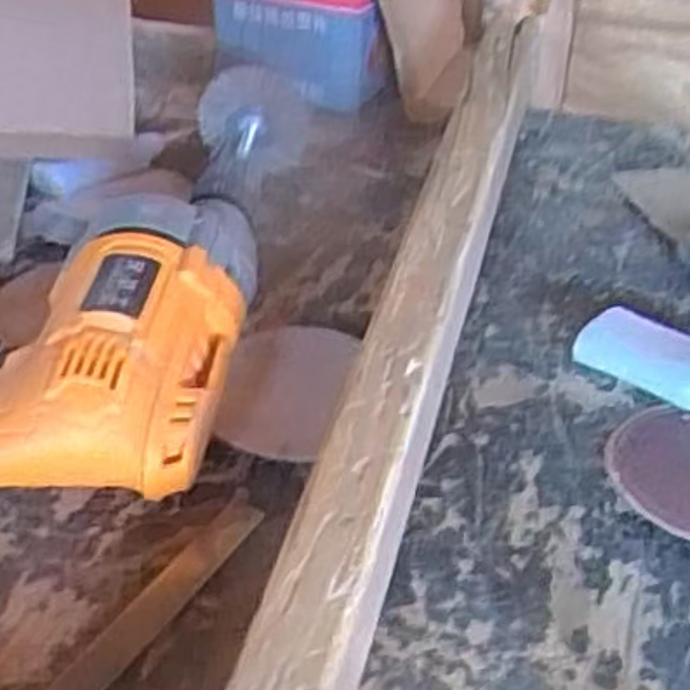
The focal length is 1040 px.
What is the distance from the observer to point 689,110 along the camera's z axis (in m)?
0.691

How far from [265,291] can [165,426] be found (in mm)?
169

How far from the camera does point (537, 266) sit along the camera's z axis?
59.5 cm

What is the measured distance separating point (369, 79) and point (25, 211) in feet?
0.852

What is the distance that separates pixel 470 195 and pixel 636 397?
0.413ft

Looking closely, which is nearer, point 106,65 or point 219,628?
point 219,628

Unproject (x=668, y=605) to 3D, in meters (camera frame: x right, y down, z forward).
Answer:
(0.126, 0.102, 0.403)

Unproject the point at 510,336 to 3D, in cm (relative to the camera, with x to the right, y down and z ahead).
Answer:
(8.6, -0.4, 54.4)

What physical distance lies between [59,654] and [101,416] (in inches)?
3.73

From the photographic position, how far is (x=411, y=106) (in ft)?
2.434

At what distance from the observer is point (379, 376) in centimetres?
40.5

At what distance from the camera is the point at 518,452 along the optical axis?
474mm

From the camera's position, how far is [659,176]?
671 millimetres

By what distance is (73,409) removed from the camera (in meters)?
0.416

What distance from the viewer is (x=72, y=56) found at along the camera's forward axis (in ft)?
2.226

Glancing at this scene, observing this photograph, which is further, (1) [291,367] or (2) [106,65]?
(2) [106,65]

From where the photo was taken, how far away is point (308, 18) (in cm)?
71.3

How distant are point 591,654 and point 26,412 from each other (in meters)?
0.239

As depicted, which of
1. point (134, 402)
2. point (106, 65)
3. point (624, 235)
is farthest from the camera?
point (106, 65)

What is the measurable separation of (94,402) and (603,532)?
21.7cm

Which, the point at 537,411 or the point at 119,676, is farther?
the point at 537,411

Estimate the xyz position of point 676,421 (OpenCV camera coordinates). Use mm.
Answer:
(152, 35, 480)

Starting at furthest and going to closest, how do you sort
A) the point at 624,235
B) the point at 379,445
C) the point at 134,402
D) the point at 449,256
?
the point at 624,235 > the point at 449,256 > the point at 134,402 > the point at 379,445
